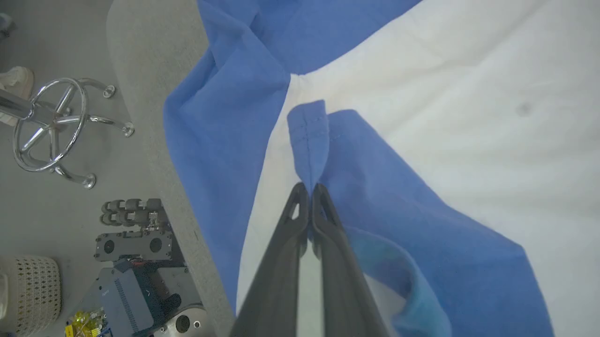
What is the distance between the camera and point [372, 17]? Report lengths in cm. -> Roughly 17.6 centimeters.
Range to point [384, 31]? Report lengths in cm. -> Roughly 17.3 centimeters.
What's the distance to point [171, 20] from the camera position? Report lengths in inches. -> Roughly 10.5 inches.
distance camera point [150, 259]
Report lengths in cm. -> Roughly 45.1 centimeters.
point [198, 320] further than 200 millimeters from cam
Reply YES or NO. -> YES.
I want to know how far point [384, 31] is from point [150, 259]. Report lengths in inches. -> Roughly 21.2 inches.
